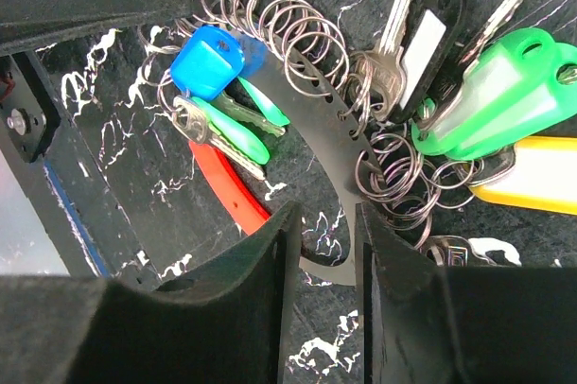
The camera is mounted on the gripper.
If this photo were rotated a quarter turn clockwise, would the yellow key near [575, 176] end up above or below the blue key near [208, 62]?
below
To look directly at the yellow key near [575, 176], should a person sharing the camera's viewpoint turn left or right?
right
